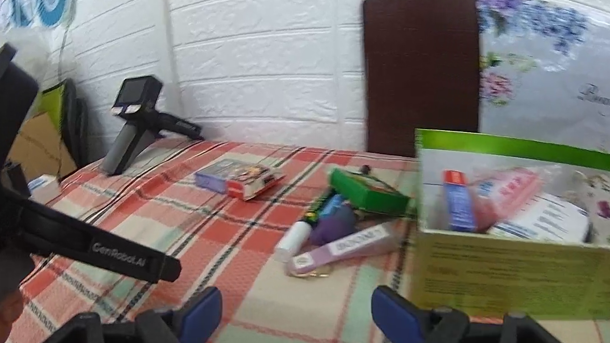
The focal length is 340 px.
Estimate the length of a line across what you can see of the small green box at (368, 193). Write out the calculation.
Physical size ≈ 8.0 cm
Endpoints: (329, 180), (407, 206)
Apparent size = √((407 - 329)² + (206 - 180)²) = 82 px
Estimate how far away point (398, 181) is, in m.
0.40
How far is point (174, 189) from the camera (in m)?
0.42
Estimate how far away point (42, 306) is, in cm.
23.2
